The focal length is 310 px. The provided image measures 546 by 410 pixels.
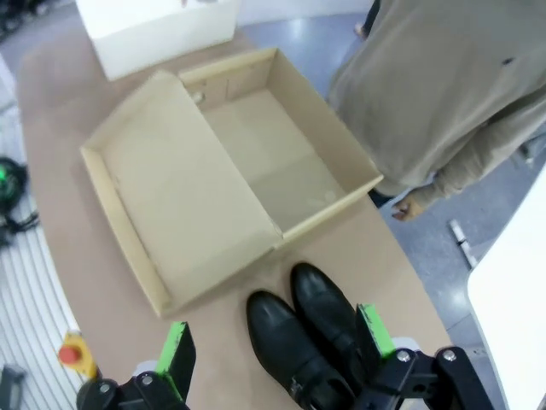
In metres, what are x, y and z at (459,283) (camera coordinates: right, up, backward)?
(1.143, -0.437, -1.626)

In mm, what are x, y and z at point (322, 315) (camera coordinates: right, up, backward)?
(77, -160, -455)

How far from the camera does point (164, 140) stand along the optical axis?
18.77 inches

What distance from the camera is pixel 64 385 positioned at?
47.2cm

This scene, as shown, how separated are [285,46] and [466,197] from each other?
5.713 ft

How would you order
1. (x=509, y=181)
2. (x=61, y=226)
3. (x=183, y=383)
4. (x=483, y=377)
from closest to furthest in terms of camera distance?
1. (x=183, y=383)
2. (x=61, y=226)
3. (x=483, y=377)
4. (x=509, y=181)

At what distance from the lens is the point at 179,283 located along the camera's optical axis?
0.466 m

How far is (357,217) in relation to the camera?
593mm

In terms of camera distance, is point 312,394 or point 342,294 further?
point 342,294

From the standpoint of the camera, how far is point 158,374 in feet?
0.298

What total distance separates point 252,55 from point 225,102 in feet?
0.418

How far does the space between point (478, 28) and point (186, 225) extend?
0.548 meters

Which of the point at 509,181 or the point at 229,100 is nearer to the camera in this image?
the point at 229,100

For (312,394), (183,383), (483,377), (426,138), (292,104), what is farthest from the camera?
(483,377)

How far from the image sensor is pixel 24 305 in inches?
19.98

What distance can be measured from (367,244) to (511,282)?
48.0cm

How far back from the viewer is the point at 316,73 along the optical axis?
210.6cm

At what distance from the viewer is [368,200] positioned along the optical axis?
61.2cm

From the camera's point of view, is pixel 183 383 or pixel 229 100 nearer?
pixel 183 383

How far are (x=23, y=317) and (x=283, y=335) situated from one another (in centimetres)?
57.5

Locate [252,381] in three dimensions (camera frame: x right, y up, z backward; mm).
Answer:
(-34, -275, -451)

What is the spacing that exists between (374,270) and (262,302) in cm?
23.3

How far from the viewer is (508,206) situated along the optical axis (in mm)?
1962
